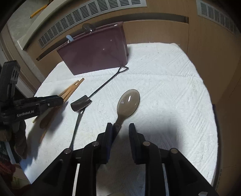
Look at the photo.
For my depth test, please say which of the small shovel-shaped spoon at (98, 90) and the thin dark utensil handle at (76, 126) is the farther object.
Farther: the small shovel-shaped spoon
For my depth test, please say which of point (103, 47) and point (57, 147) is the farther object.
Farther: point (103, 47)
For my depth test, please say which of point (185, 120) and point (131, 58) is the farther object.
Farther: point (131, 58)
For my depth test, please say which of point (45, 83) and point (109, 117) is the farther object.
Farther: point (45, 83)
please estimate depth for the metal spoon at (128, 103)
About 0.140 metres.
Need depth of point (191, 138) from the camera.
Roughly 0.091 metres from the viewpoint.
